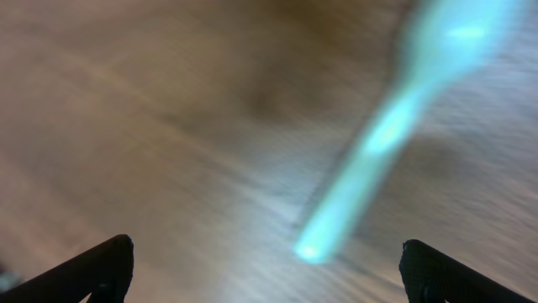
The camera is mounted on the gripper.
Tell me whether the fork at pixel column 378, row 143 sits left of the fingers.

Nope

How much farther forward along the gripper's pointing direction is the fork at pixel column 378, row 143 than the fingertips? A rough figure will do. Don't use digits.

Four centimetres

